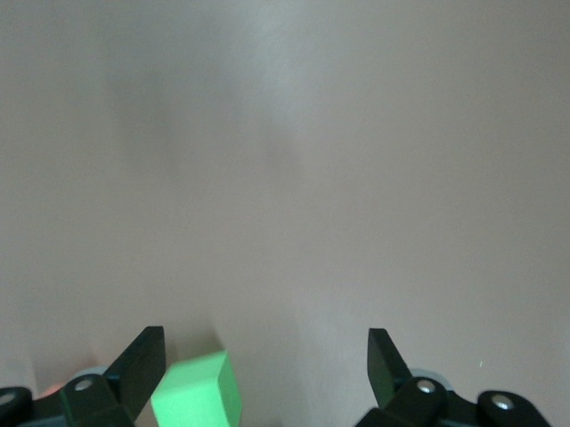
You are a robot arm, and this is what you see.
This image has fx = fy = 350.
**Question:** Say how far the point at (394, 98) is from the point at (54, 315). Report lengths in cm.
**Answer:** 42 cm

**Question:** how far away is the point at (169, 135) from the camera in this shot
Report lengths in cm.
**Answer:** 35 cm

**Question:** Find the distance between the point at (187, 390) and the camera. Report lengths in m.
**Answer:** 0.30 m

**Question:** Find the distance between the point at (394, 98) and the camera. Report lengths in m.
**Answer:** 0.36 m

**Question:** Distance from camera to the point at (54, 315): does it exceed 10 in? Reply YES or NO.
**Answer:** YES

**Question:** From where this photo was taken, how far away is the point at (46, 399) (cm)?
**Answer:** 11 cm

